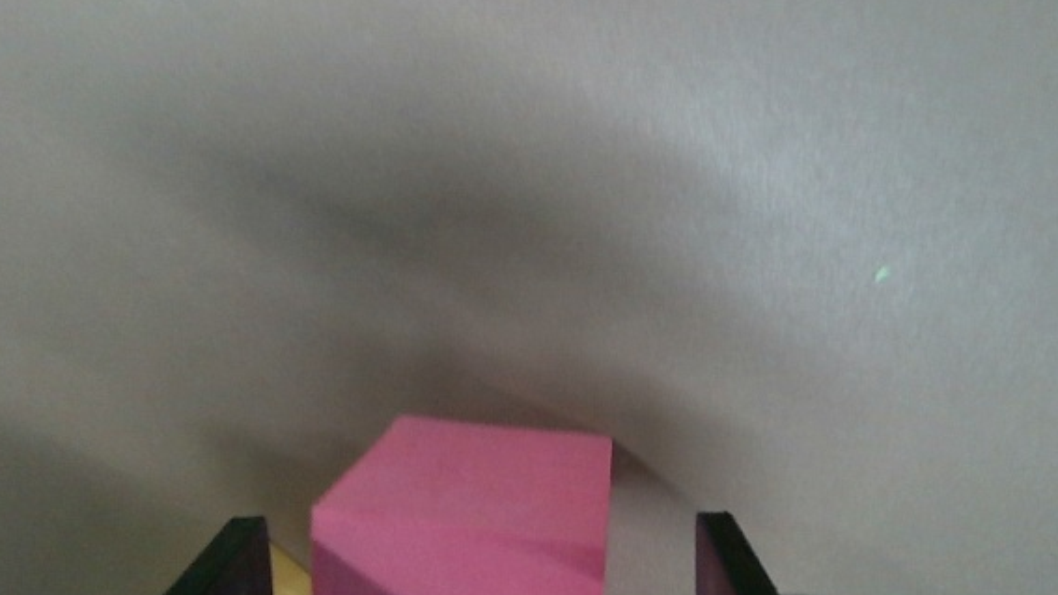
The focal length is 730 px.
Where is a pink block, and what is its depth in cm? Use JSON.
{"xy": [459, 545], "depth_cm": 13.4}
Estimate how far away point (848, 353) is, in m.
0.180
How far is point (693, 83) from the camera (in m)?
0.177
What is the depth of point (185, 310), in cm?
20.0
